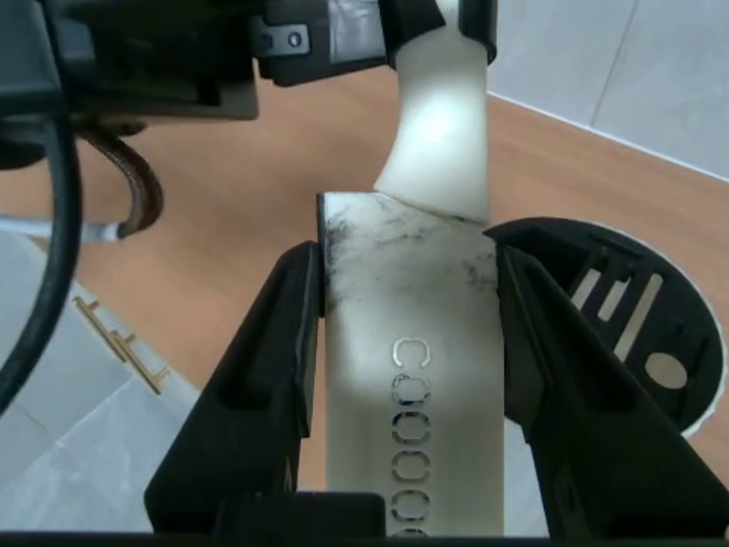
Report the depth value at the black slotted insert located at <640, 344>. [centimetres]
Its depth is about 24.8 cm.
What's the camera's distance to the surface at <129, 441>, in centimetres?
131.0 cm.
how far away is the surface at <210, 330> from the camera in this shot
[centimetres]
About 50.3 cm.
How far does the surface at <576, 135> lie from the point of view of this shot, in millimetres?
Estimated at 699 mm.
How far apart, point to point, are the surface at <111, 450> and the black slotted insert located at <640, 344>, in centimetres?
Best guess: 138.7 cm.
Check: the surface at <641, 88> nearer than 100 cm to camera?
Yes.
